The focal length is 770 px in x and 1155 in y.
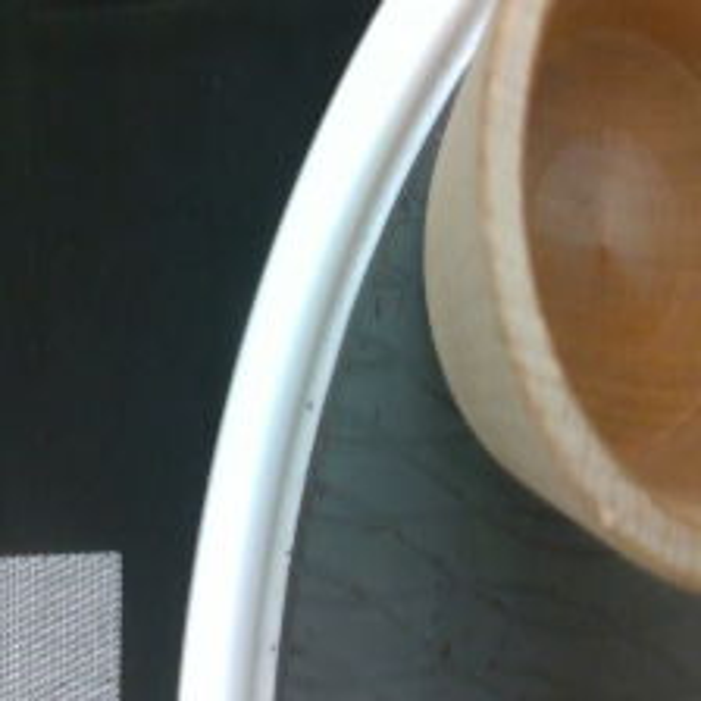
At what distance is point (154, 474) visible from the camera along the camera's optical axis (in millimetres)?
325

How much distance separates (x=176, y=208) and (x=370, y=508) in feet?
0.695

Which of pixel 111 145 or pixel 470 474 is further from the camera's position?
pixel 111 145

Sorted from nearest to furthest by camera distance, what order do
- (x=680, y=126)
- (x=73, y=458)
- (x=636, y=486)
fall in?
(x=636, y=486) → (x=680, y=126) → (x=73, y=458)

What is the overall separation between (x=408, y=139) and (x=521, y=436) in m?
0.068

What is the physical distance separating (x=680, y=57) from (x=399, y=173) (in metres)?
0.050

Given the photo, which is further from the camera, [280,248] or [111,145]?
[111,145]

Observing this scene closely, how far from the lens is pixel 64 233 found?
33.3cm

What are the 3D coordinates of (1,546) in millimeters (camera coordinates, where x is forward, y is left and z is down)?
(324, 150, 54)

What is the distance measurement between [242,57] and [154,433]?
115 mm

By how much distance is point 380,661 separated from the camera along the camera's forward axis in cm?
14.5

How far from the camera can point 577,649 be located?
0.146 metres

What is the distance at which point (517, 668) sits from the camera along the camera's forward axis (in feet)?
0.478

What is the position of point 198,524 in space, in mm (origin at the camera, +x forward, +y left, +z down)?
(323, 68, 48)

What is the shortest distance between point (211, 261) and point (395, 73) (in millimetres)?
201

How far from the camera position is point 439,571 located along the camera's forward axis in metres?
0.146

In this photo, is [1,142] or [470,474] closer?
[470,474]

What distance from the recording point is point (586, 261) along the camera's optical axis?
0.131 m

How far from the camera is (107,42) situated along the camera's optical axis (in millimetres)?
338

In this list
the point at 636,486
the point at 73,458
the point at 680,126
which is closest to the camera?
the point at 636,486

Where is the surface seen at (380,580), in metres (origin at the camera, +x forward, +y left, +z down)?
(0.146, -0.003, 0.029)

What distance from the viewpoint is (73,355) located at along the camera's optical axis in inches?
12.95
